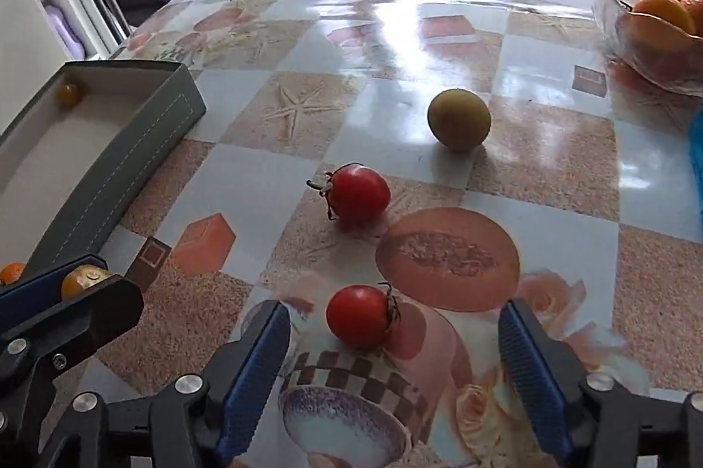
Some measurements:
Input: If I want a cropped picture showing the orange at (657,4) without the red stemmed tomato at (355,192), should I cut from the left or right side?
Output: Left
Input: If the robot was trying to centre the orange at (657,4), did its aim overshoot to the right?
Output: No
